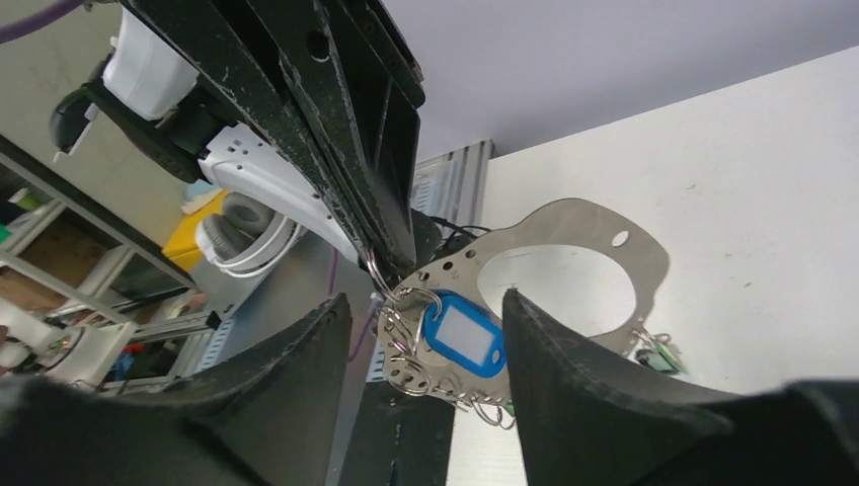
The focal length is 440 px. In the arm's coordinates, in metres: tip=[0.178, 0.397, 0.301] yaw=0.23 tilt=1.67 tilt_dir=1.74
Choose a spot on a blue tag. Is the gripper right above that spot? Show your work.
Blue tag: at (463, 336)
Spot straight below the gripper: (471, 351)
Gap right in the picture ≈ -0.001 m
Gap up in the picture ≈ 0.004 m
Picture right, in the arm's axes = (cos(yaw), sin(yaw)) = (cos(0.23), sin(0.23)) = (0.974, 0.228)
Picture up, in the arm's axes = (-sin(yaw), cos(yaw)) = (-0.228, 0.974)
Move = gap right × picture right + gap up × picture up = -0.001 × (0.974, 0.228) + 0.004 × (-0.228, 0.974) = (-0.002, 0.004) m
Goal = tip + move = (0.178, 0.397) + (-0.002, 0.004) = (0.176, 0.401) m
Length of the move = √((-0.002)² + 0.004²) = 0.004 m
Lined up (within 0.02 m)? 0.004 < 0.02, so yes
